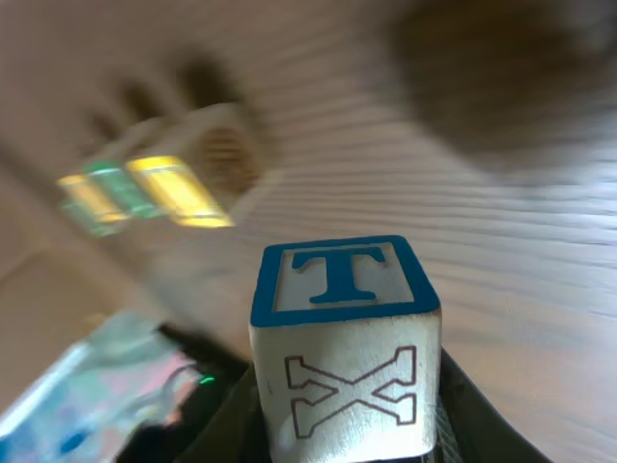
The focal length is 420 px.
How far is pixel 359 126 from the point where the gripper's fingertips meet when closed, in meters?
0.07

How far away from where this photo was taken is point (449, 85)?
0.09 metres

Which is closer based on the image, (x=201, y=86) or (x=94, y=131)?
(x=201, y=86)

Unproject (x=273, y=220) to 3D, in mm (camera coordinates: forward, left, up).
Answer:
(183, 15, 5)

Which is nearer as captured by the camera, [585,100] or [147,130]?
[585,100]

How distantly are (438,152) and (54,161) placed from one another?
0.32 m

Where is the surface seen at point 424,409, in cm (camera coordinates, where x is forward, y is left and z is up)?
(7.0, -2.0, -3.0)

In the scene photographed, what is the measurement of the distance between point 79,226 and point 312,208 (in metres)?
0.41

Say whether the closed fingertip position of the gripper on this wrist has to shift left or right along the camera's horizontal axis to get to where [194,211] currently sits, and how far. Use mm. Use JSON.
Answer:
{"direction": "left", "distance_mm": 44}

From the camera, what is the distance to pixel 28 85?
9.46 inches

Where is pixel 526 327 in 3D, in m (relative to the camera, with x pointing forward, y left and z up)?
(0.131, -0.071, -0.031)

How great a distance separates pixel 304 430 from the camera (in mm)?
71

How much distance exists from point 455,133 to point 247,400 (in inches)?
2.83

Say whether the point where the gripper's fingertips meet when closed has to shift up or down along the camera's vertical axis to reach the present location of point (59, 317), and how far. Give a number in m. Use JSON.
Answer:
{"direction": "down", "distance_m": 0.118}

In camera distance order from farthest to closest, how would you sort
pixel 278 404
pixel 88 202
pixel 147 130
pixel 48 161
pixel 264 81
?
pixel 48 161, pixel 88 202, pixel 147 130, pixel 264 81, pixel 278 404

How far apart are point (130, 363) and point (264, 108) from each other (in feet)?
2.67

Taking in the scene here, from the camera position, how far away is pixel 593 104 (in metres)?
0.07

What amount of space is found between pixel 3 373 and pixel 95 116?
2.315 ft

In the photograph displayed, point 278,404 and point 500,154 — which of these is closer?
point 278,404

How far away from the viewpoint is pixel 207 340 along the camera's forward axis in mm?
536

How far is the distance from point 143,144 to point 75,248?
0.54m

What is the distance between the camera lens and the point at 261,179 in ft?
0.49

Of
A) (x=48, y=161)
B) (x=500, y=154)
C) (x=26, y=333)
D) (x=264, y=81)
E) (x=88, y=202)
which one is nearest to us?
(x=500, y=154)

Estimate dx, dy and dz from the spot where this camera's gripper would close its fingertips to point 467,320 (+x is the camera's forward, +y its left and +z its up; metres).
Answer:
(0.055, -0.052, 0.002)

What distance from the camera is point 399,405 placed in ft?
0.23

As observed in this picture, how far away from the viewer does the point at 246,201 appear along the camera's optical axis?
0.475 feet

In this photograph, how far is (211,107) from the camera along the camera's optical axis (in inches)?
5.69
